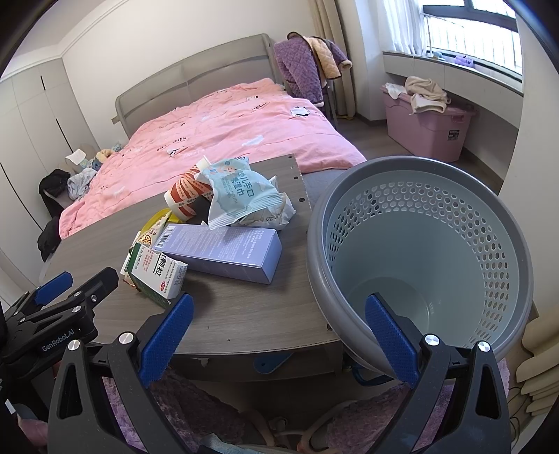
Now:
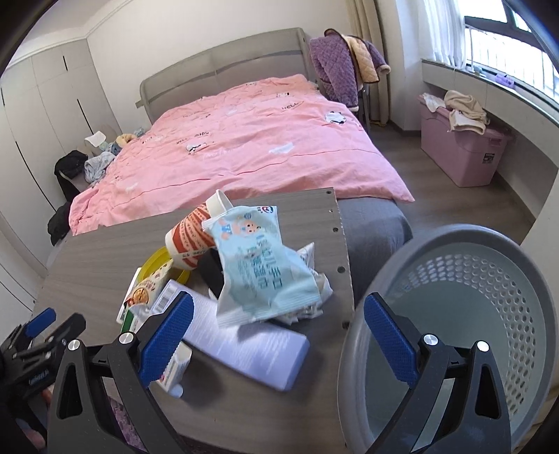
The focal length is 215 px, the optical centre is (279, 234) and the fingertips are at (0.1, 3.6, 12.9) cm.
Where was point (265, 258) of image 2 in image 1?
[241, 178]
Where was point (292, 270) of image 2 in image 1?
[260, 184]
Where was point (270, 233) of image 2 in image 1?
[244, 169]
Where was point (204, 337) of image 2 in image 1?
[198, 248]
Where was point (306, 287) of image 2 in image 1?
[271, 194]
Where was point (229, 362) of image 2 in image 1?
[218, 259]
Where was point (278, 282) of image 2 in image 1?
[251, 191]
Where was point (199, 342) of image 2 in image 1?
[194, 253]
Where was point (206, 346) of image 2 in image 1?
[200, 254]
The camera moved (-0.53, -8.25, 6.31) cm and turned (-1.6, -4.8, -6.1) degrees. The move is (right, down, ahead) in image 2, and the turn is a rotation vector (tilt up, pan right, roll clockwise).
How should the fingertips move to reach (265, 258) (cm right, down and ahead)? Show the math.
Same point in image 1: (241, 178)
Lens distortion: small
Corrected for the turn = (241, 178) rotated by (1.6, 4.8, 6.1) degrees = (266, 169)
Disparity in y = 169 - 258 = -89 px
Pixels from centre = 169 - 234 = -65 px
Depth = (focal length · move down - pixels from centre · move ahead) / disparity = (215 · (-8.25) - (-65) · 6.31) / (-89) = (-1773.75 - (-410.15)) / (-89) = -1363.6 / (-89) = 15.3 cm
Right of the camera = (x - centre x) · depth / focal length = (265 - 279) · 15.3 / 215 = -1.0 cm
Down from the camera = (y - centre y) · depth / focal length = (258 - 234) · 15.3 / 215 = 1.7 cm
Offset = (right, down, depth) - fingertips = (-1.0, 1.7, 15.3) - (0.1, 3.6, 12.9) = (-1.1, -1.9, 2.4) cm
Between the fingers? no
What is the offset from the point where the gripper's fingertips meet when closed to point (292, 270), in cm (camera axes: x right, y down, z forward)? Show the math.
Same point in image 1: (260, 184)
Lens distortion: small
Corrected for the turn = (260, 184) rotated by (1.6, 4.8, 6.1) degrees = (284, 177)
Disparity in y = 177 - 270 = -93 px
Pixels from centre = 177 - 234 = -57 px
Depth = (focal length · move down - pixels from centre · move ahead) / disparity = (215 · (-8.25) - (-57) · 6.31) / (-93) = (-1773.75 - (-359.67)) / (-93) = -1414.08 / (-93) = 15.2 cm
Right of the camera = (x - centre x) · depth / focal length = (292 - 279) · 15.2 / 215 = 0.9 cm
Down from the camera = (y - centre y) · depth / focal length = (270 - 234) · 15.2 / 215 = 2.5 cm
Offset = (right, down, depth) - fingertips = (0.9, 2.5, 15.2) - (0.1, 3.6, 12.9) = (0.8, -1.1, 2.3) cm
Between the fingers? no
